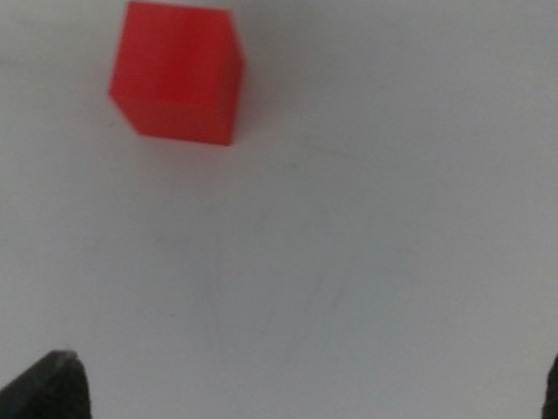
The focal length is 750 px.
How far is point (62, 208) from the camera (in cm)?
38.2
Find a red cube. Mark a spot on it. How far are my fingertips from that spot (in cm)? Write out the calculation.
Where the fingertips would meet: at (311, 411), depth ≈ 11.9 cm
Red cube: at (178, 72), depth ≈ 34.1 cm
Forward = object depth − fingertip depth = 34.1 − 11.9 = 22.2 cm
Right of the fingertips ≈ -4.6 cm
Down from the fingertips ≈ -9.4 cm
Total distance = √(forward² + right² + down²) = √(22.2² + (-4.6)² + (-9.4)²) = 24.5 cm
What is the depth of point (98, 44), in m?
0.41
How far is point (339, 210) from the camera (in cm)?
36.7
